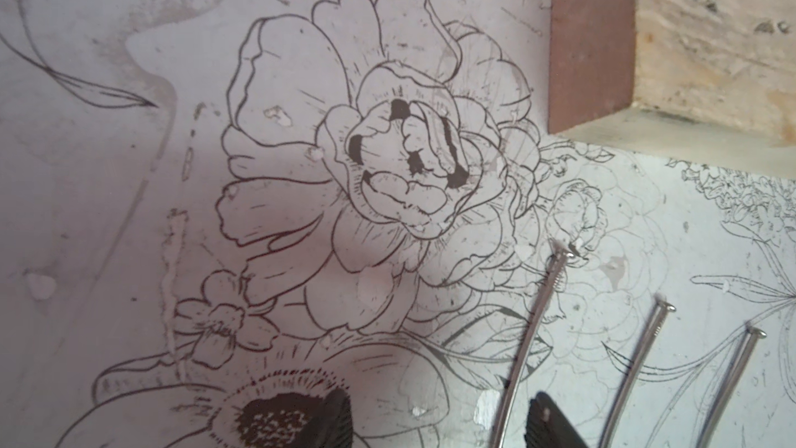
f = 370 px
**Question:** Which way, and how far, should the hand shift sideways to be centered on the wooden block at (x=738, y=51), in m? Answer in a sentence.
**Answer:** To be in line with the wooden block at (x=738, y=51), the fingertips should slide 0.10 m right.

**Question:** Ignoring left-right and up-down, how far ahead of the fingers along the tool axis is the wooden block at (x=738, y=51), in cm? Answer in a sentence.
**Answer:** The remaining forward travel before the fingers are even with the wooden block at (x=738, y=51) is 7 cm.

